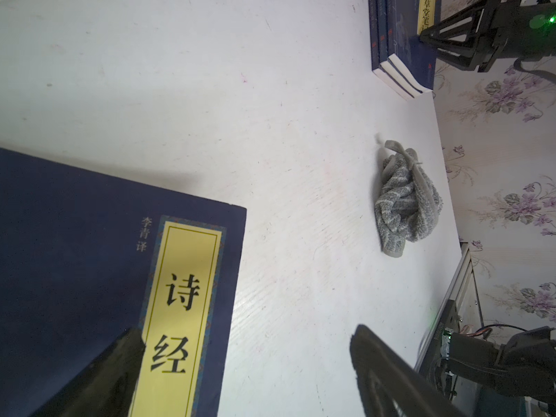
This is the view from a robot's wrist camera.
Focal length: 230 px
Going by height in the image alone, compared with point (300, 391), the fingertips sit higher.
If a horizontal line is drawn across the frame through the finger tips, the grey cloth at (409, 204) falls above it.
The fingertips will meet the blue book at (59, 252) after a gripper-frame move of 0.08 m to the left, 0.02 m up and 0.02 m forward.
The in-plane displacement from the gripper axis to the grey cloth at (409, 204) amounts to 0.20 m to the right and 0.05 m down.
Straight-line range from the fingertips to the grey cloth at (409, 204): 0.29 m.
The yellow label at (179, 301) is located 0.05 m from the end effector's fingertips.
